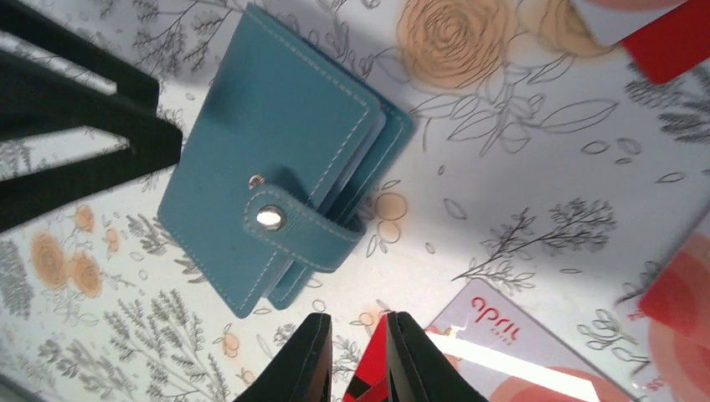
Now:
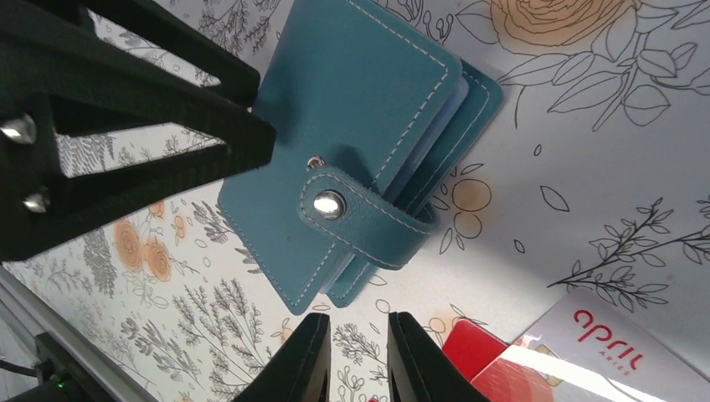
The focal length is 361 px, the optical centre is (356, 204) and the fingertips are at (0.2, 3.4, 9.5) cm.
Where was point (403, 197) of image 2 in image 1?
[334, 210]
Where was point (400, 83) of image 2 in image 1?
[329, 115]
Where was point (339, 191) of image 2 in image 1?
[279, 206]
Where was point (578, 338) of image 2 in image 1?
[475, 320]
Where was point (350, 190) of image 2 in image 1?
[289, 205]
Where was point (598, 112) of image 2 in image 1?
[483, 142]
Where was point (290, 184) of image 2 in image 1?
[233, 199]
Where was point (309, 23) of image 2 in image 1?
[247, 55]
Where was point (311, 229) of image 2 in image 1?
[255, 239]
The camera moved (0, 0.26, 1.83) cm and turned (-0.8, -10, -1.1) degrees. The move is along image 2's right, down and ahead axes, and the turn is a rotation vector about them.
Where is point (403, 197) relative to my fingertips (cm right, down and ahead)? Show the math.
In image 1: (334, 210)
Lens distortion: small
Corrected for the turn = (334, 210) rotated by (0.8, 10, 1.1) degrees = (397, 205)
Parallax in y = 205 - 197 = 8 px, too small to triangulate
Depth ~ 11.6 cm
Right of the camera = (x - centre x) * depth / focal length = (403 - 356) * 11.6 / 361 = 1.5 cm
Down from the camera = (y - centre y) * depth / focal length = (197 - 204) * 11.6 / 361 = -0.2 cm
Offset = (right, down, depth) - fingertips = (1.5, -0.2, 11.6) - (0.2, 3.4, 9.5) = (1.3, -3.6, 2.1) cm
Would the fingertips close on that exact spot? no
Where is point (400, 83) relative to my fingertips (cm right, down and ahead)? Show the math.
In image 1: (329, 115)
Lens distortion: small
Corrected for the turn = (329, 115) rotated by (0.8, 10, 1.1) degrees = (394, 109)
Parallax in y = 109 - 83 = 26 px
Pixels from centre = 109 - 204 = -95 px
Depth = (focal length * move down - pixels from centre * move ahead) / parallax = (361 * 0.26 - (-95) * 1.83) / 26 = (93.86 - (-173.85)) / 26 = 267.71 / 26 = 10.3 cm
Right of the camera = (x - centre x) * depth / focal length = (400 - 356) * 10.3 / 361 = 1.3 cm
Down from the camera = (y - centre y) * depth / focal length = (83 - 204) * 10.3 / 361 = -3.5 cm
Offset = (right, down, depth) - fingertips = (1.3, -3.5, 10.3) - (0.2, 3.4, 9.5) = (1.1, -6.9, 0.8) cm
Would the fingertips close on that exact spot? no
